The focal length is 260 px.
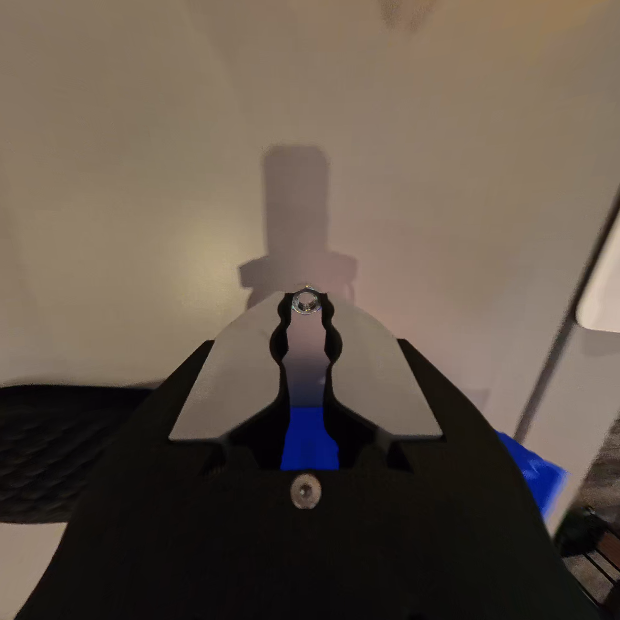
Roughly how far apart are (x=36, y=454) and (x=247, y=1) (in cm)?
36.1

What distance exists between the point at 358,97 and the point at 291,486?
0.247 m

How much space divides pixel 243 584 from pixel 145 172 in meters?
0.226

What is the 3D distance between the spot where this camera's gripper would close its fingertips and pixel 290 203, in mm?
102

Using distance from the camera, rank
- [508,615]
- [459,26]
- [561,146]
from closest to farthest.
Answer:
[508,615] → [459,26] → [561,146]

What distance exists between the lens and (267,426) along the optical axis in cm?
7.0

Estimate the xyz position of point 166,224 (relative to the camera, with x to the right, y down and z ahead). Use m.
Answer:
(-0.108, -0.064, 0.195)

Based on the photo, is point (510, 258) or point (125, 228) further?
point (510, 258)

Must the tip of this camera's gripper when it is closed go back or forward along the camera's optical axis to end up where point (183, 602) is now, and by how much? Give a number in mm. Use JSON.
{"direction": "back", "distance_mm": 108}

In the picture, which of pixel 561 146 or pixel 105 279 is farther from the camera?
pixel 561 146

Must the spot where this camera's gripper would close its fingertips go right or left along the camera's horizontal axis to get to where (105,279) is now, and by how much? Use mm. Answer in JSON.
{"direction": "left", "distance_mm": 153}

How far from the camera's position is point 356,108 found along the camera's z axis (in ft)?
0.649

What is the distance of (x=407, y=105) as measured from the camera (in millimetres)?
204

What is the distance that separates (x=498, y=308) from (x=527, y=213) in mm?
97

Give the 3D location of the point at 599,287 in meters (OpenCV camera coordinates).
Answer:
(0.330, -0.026, 0.296)

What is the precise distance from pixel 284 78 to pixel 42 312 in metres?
0.246

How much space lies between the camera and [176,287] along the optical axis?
8.25 inches

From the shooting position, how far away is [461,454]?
0.060 meters

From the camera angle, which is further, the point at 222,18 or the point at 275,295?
the point at 222,18

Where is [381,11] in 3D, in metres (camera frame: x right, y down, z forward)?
(0.050, -0.210, 0.183)

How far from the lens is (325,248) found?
0.738ft

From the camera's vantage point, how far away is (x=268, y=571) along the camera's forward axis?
0.041 meters

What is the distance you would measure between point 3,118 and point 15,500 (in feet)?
0.927

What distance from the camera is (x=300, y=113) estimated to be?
0.192m

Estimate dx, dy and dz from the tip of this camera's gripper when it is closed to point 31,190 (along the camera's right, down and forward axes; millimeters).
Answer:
(-184, -73, 28)

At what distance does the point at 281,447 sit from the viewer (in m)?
0.202

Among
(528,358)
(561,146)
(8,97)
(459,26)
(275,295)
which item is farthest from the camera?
(528,358)
